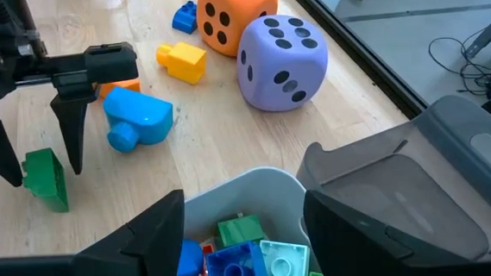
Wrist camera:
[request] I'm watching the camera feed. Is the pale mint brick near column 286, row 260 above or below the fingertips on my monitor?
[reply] Below
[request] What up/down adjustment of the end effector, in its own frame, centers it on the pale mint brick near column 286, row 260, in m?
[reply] Down by 0.067 m
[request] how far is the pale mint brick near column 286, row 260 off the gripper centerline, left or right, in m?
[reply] Right by 0.032 m
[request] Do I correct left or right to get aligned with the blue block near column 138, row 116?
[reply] Left
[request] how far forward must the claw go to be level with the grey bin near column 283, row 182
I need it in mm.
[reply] 77 mm
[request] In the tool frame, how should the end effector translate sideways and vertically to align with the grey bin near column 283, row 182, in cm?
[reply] Right by 3.3 cm / down by 3.0 cm
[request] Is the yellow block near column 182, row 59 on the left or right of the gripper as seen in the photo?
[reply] Left
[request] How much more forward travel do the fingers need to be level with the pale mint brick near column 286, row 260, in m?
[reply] 0.044 m
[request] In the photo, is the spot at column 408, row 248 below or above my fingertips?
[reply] Below
